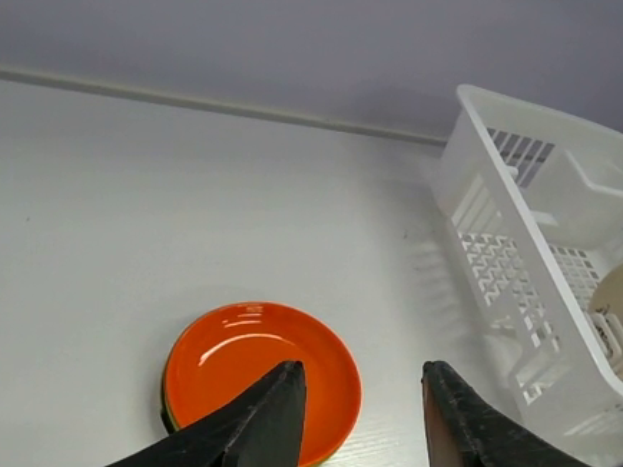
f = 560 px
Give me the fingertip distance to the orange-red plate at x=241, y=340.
It's 34.3 cm.

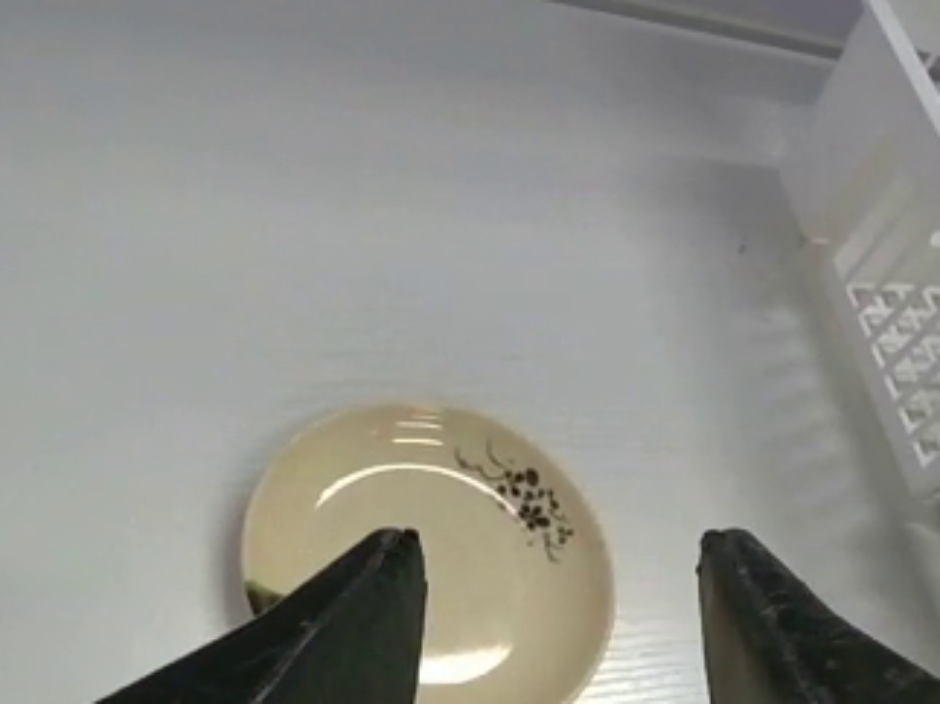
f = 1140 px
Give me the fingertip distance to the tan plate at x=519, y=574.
It's 32.2 cm.

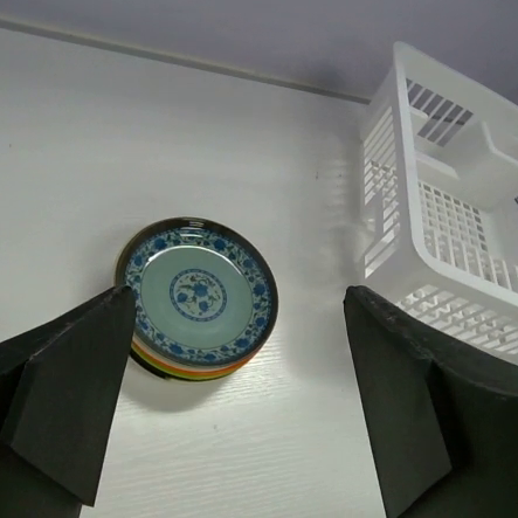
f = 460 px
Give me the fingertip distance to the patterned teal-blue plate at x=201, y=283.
It's 28.6 cm.

